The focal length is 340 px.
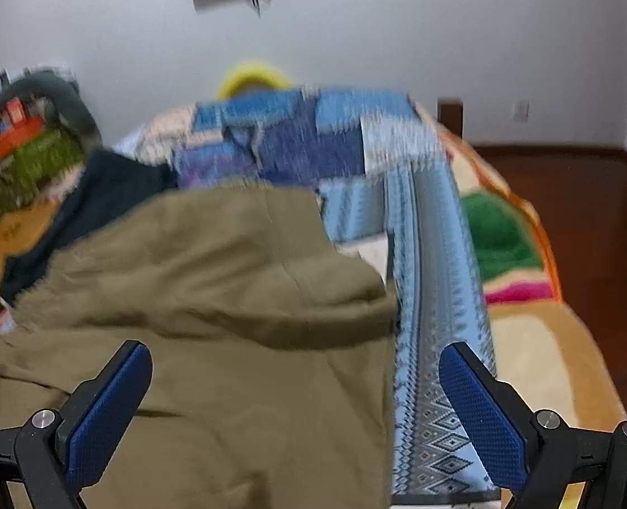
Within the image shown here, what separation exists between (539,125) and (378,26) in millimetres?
963

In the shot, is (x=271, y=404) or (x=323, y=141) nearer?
(x=271, y=404)

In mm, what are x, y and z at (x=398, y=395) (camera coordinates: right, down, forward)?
(59, 96, 217)

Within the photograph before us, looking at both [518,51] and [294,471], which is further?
[518,51]

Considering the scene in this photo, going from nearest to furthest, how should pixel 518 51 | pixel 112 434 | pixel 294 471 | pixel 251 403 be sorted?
pixel 112 434 < pixel 294 471 < pixel 251 403 < pixel 518 51

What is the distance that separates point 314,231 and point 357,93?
44.3cm

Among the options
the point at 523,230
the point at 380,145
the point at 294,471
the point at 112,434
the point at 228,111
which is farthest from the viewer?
the point at 228,111

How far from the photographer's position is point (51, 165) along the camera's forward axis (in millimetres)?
1273

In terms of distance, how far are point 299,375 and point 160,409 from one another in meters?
0.102

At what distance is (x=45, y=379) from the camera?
0.175 m

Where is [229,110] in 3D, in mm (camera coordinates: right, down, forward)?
(-189, -329, 726)

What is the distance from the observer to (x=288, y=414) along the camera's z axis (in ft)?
0.700

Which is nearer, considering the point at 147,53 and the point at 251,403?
the point at 251,403

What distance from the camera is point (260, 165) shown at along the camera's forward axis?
0.582m

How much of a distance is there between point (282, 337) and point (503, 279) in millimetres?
203

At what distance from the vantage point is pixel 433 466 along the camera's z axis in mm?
166

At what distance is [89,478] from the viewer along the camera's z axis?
5.8 centimetres

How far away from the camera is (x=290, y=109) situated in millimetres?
671

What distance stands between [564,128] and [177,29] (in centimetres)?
197.2

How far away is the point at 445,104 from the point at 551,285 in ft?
2.238

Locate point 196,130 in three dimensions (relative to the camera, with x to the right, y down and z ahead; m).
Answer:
(-0.257, -0.275, 0.702)

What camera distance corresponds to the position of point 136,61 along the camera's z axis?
1267mm

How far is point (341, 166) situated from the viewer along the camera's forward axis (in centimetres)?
53.0
